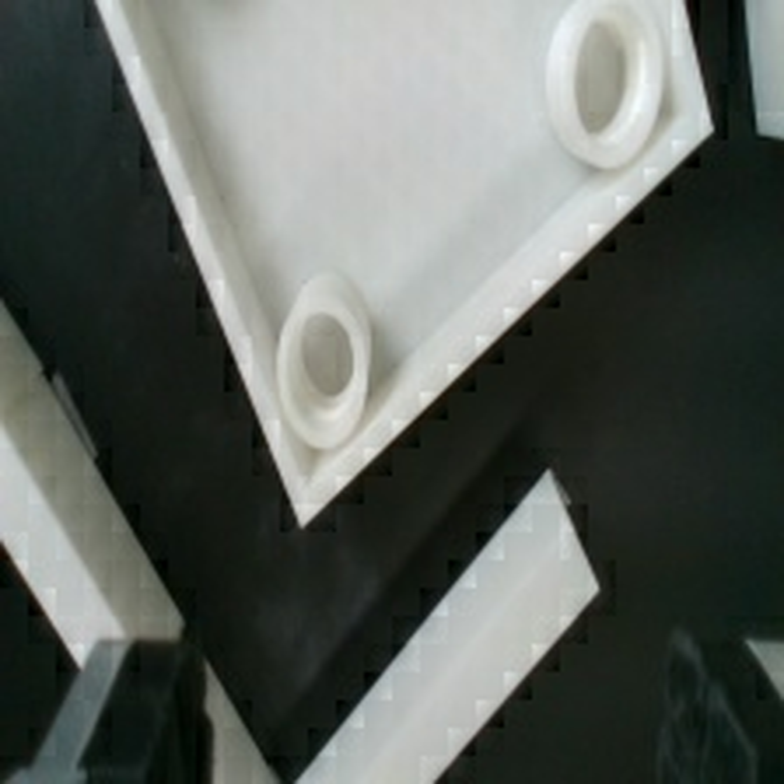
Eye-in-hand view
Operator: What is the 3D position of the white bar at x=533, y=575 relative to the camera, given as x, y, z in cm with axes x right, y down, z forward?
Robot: [5.3, 4.2, 21.6]
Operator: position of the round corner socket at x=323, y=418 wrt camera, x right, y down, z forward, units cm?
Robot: [-2.7, 0.7, 20.4]
